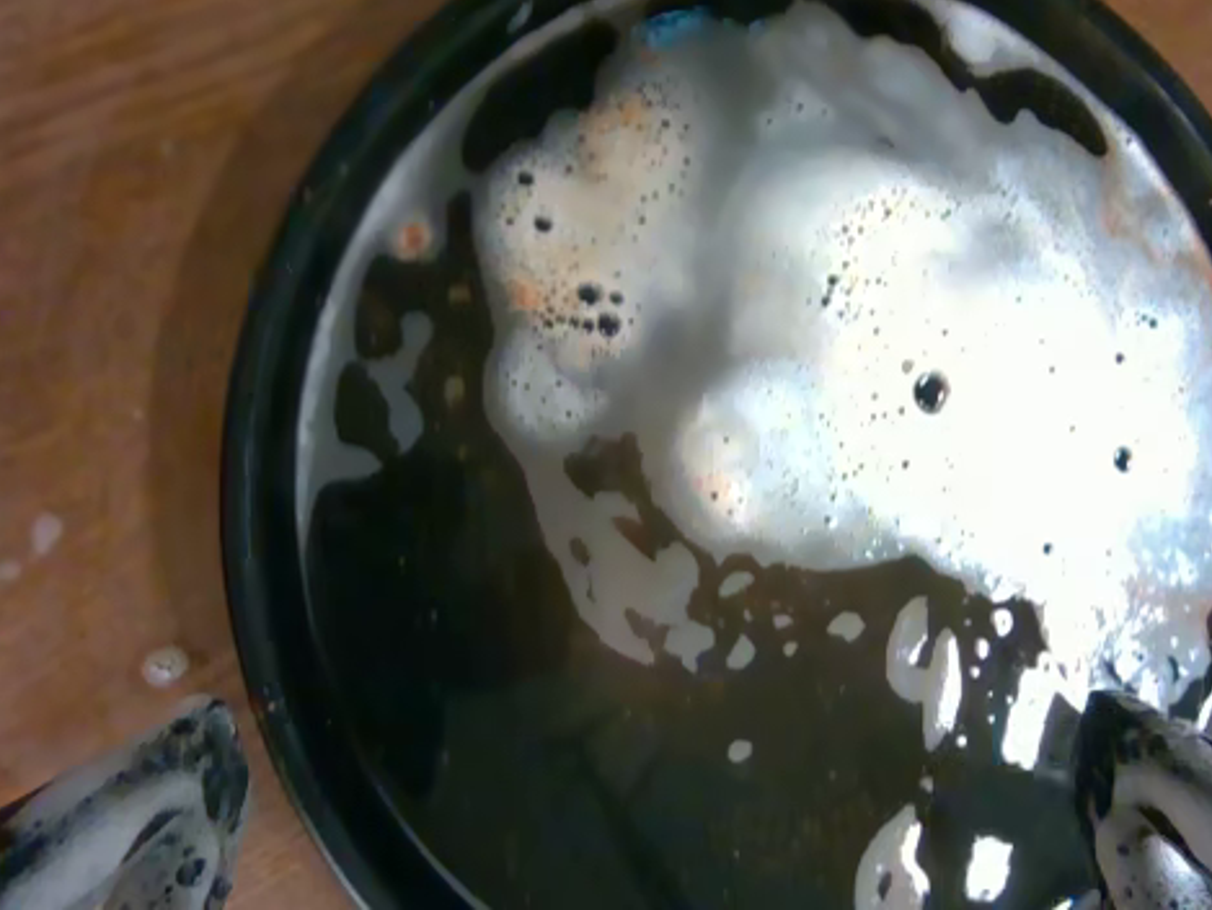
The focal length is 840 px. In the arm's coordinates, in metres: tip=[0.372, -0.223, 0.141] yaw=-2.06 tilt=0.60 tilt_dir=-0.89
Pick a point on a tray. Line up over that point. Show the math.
Tray: at (481, 678)
Where the gripper would land: (520, 611)
Offset right in the image ≈ -0.009 m
Offset up in the image ≈ -0.019 m
Image right, in the arm's axes = (cos(yaw), sin(yaw)) = (cos(-2.06), sin(-2.06)) = (-0.470, -0.883)
Image up, in the arm's axes = (-sin(yaw), cos(yaw)) = (0.883, -0.470)
Move = offset right × image right + offset up × image up = -0.009 × (-0.470, -0.883) + (-0.019) × (0.883, -0.470) = (-0.013, 0.017) m
New position = tip + move = (0.372, -0.223) + (-0.013, 0.017) = (0.359, -0.206) m
Distance to move = √((-0.013)² + 0.017²) = 0.021 m
Lined up before moving (within 0.02 m)? 0.021 ≥ 0.02, so no
